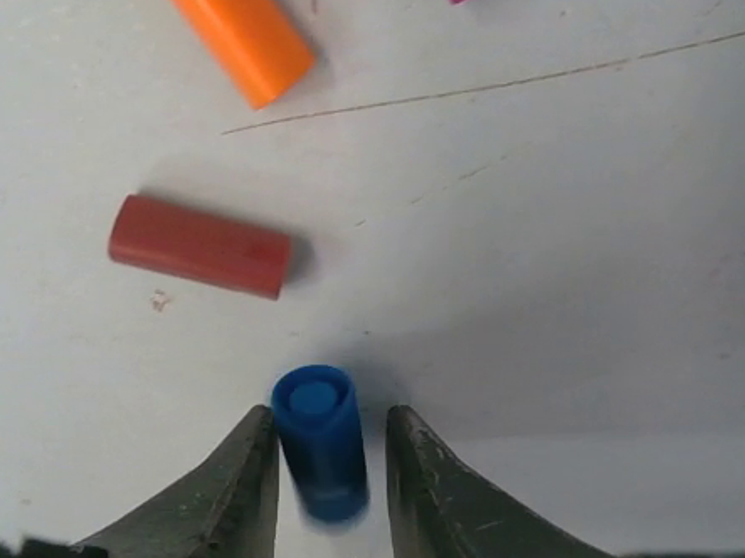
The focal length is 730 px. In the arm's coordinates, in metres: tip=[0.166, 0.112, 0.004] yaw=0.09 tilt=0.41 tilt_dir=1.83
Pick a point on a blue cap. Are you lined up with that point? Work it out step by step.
Blue cap: pixel (317, 415)
Spot straight below the gripper: (330, 418)
Offset right in the image ≈ -0.001 m
Offset up in the image ≈ 0.012 m
Image right, in the arm's axes = (cos(yaw), sin(yaw)) = (cos(0.09), sin(0.09)) = (0.996, 0.090)
Image up, in the arm's axes = (-sin(yaw), cos(yaw)) = (-0.090, 0.996)
Move = offset right * image right + offset up * image up = -0.001 * (0.996, 0.090) + 0.012 * (-0.090, 0.996) = (-0.002, 0.012) m
New position = tip + move = (0.166, 0.112) + (-0.002, 0.012) = (0.164, 0.124) m
Length of the move = sqrt((-0.002)^2 + 0.012^2) = 0.012 m
Lined up (within 0.02 m)? 0.012 < 0.02, so yes
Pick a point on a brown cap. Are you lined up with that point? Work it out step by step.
Brown cap: pixel (200, 246)
Spot straight below the gripper: (330, 418)
Offset right in the image ≈ -0.021 m
Offset up in the image ≈ 0.040 m
Image right, in the arm's axes = (cos(yaw), sin(yaw)) = (cos(0.09), sin(0.09)) = (0.996, 0.090)
Image up, in the arm's axes = (-sin(yaw), cos(yaw)) = (-0.090, 0.996)
Move = offset right * image right + offset up * image up = -0.021 * (0.996, 0.090) + 0.040 * (-0.090, 0.996) = (-0.025, 0.038) m
New position = tip + move = (0.166, 0.112) + (-0.025, 0.038) = (0.141, 0.150) m
Length of the move = sqrt((-0.025)^2 + 0.038^2) = 0.045 m
Lined up (within 0.02 m)? 0.045 >= 0.02, so no
